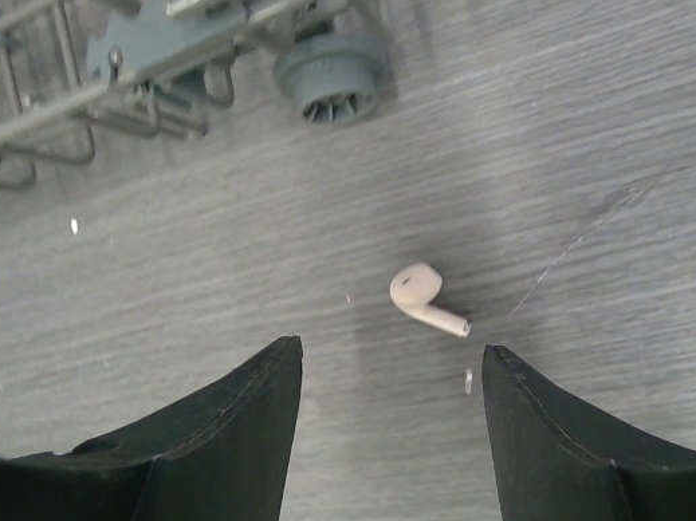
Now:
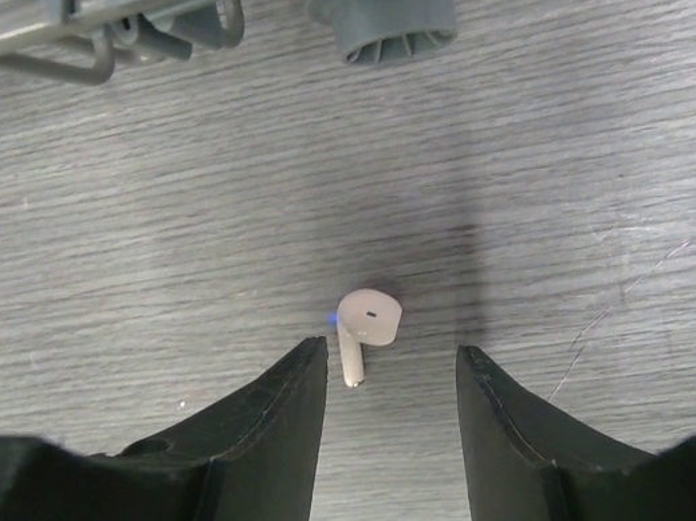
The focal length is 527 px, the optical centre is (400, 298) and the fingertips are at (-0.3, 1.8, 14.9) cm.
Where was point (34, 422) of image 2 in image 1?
[102, 410]
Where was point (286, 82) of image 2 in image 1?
[282, 143]
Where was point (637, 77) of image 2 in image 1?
[524, 116]
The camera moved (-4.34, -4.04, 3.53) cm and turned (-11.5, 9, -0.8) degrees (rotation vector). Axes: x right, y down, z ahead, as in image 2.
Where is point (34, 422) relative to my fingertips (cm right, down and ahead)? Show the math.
In image 1: (102, 410)
Lens distortion: small
Without the rotation = (102, 410) rotated by (11.5, -9, 0.8) degrees = (-11, 304)
Shift in y = 304 - 422 = -118 px
Pixels from centre = 304 - 298 = 6 px
Depth = (focal length * move down - pixels from centre * move ahead) / shift = (527 * (-4.04) - 6 * 3.53) / (-118) = (-2129.08 - 21.18) / (-118) = -2150.26 / (-118) = 18.2 cm
Right of the camera: about -12.8 cm
Down from the camera: about 4.4 cm
Offset = (right, down, depth) - fingertips = (-12.8, 4.4, 18.2) - (-0.3, 1.8, 14.9) = (-12.5, 2.6, 3.3) cm
Between the fingers? no
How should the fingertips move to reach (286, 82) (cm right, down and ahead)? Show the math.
In image 1: (282, 143)
Lens distortion: small
Without the rotation = (282, 143) rotated by (11.5, -9, 0.8) degrees = (179, 4)
Shift in x = 179 - 286 = -107 px
Pixels from centre = 179 - 400 = -221 px
Depth = (focal length * move right - pixels from centre * move ahead) / shift = (527 * (-4.34) - (-221) * 3.53) / (-107) = (-2287.18 - (-780.13)) / (-107) = -1507.05 / (-107) = 14.1 cm
Right of the camera = (x - centre x) * depth / focal length = (286 - 400) * 14.1 / 527 = -3.1 cm
Down from the camera = (y - centre y) * depth / focal length = (82 - 298) * 14.1 / 527 = -5.8 cm
Offset = (right, down, depth) - fingertips = (-3.1, -5.8, 14.1) - (-0.3, 1.8, 14.9) = (-2.8, -7.6, -0.8) cm
Between the fingers? no
